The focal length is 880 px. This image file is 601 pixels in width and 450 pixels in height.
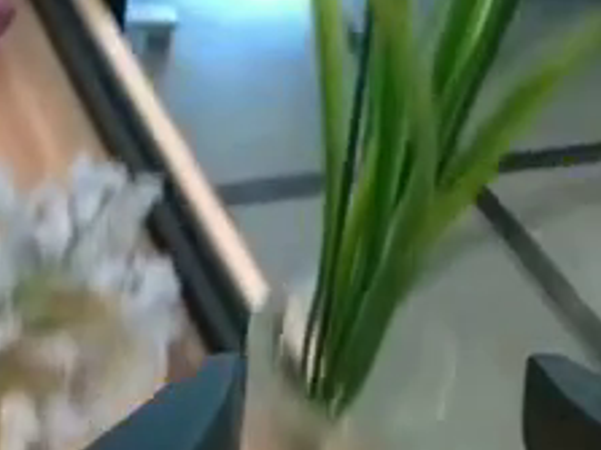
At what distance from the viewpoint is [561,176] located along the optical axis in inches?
80.09

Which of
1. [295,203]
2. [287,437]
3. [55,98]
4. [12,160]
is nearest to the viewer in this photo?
[287,437]

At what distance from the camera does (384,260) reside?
0.600 ft

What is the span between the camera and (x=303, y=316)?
0.638 feet

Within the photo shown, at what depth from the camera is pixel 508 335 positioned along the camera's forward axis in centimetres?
162.0

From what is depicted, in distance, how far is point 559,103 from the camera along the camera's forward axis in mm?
2270

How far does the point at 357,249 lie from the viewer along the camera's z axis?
18.4cm

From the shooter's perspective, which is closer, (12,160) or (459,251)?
(12,160)

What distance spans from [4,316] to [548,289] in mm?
1548

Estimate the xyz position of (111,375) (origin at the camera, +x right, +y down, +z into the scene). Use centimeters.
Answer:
(-7.3, 5.9, 34.1)

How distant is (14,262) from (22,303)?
0.63 inches

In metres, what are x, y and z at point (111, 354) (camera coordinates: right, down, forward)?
(-0.074, 0.051, 0.347)

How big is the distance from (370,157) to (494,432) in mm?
1350

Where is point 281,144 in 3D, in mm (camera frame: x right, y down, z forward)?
(-39, -171, 1882)

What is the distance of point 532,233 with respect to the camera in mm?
1849

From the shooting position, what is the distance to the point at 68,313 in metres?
0.330

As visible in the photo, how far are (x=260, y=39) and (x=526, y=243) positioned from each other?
834mm

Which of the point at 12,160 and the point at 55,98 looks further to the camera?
the point at 55,98

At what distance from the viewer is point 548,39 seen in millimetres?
2520

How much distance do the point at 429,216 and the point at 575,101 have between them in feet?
7.402

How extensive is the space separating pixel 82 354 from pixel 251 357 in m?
0.172

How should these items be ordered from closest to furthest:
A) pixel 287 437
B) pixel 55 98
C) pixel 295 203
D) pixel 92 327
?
1. pixel 287 437
2. pixel 92 327
3. pixel 55 98
4. pixel 295 203

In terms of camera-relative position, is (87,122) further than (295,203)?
No
